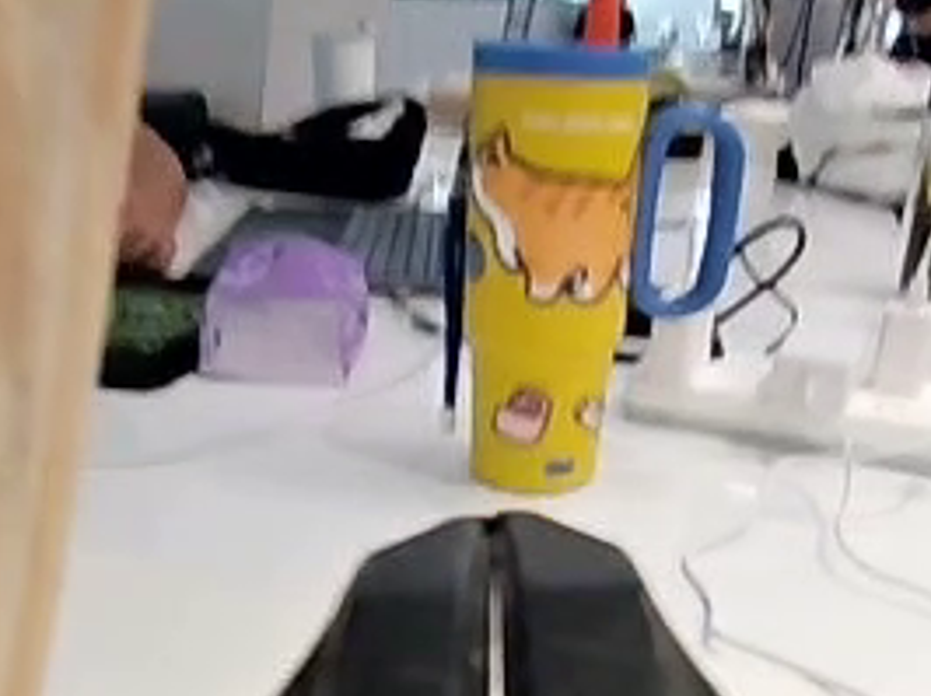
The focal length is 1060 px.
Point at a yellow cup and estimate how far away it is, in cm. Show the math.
Position in the image: (554, 299)
Edge pixels: (528, 490), (565, 48)
Size in the image = √((565 - 528)² + (490 - 48)²) = 444 px
True size ≈ 20.6 cm
Depth = focal length × true size / size in the image = 1060 × 20.6 / 444 = 49.2 cm
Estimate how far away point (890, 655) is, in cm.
41.0
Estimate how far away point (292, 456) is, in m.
0.572
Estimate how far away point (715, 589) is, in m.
0.457
